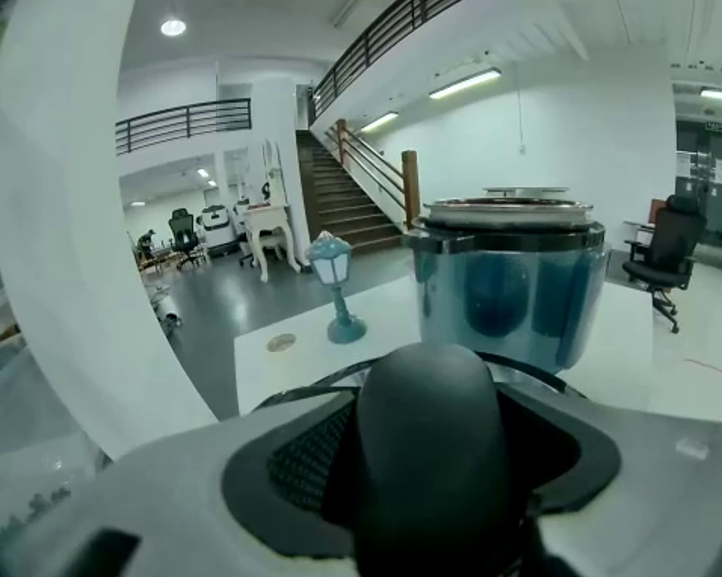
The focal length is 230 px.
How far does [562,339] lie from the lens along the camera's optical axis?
17.0cm

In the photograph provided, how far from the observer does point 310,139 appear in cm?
505.7

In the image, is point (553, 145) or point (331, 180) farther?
point (331, 180)

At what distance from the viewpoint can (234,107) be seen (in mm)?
4664

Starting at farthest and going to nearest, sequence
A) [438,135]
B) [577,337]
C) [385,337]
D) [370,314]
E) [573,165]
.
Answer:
[438,135] → [573,165] → [370,314] → [385,337] → [577,337]

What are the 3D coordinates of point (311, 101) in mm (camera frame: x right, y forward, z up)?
(-1573, 5226, 4967)

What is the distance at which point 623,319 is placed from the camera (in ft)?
0.855

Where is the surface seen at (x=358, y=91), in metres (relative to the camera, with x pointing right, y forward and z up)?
(-0.218, 3.290, 3.438)

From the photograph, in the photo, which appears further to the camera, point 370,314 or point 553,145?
point 553,145

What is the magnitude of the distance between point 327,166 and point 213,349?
12.770 feet

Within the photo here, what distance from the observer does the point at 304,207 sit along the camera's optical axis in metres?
2.306

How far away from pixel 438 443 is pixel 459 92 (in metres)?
4.504

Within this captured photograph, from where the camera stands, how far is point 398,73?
251.5 cm

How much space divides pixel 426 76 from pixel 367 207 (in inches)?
90.59

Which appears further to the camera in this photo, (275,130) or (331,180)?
(331,180)

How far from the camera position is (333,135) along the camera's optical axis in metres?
4.445

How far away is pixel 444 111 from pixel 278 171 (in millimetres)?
3024

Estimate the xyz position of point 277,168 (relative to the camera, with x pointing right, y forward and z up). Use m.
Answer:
(-0.979, 2.389, 1.312)

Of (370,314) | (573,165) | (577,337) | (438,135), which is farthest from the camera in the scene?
(438,135)

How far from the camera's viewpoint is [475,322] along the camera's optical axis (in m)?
0.210

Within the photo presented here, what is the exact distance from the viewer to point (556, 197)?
1888 mm

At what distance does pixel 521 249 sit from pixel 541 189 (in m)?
2.898

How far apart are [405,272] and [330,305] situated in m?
1.658
